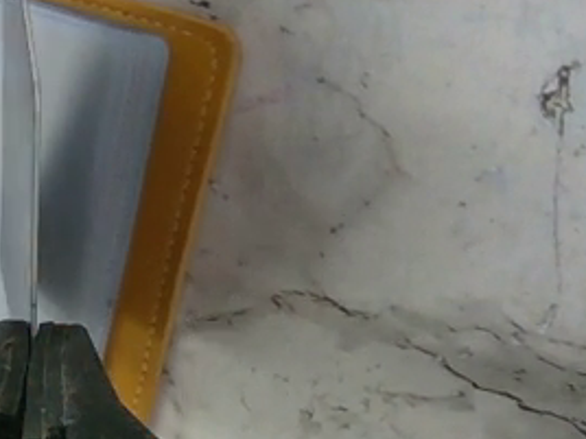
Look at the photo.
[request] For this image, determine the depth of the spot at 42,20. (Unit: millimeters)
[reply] 183 millimeters
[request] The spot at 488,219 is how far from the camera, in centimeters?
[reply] 17.1 centimeters
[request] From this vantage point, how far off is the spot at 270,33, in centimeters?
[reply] 17.5 centimeters
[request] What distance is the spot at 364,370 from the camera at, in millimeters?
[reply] 185 millimeters
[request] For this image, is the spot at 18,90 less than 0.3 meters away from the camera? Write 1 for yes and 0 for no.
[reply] 1
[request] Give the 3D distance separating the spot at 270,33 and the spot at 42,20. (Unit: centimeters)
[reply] 4.6 centimeters
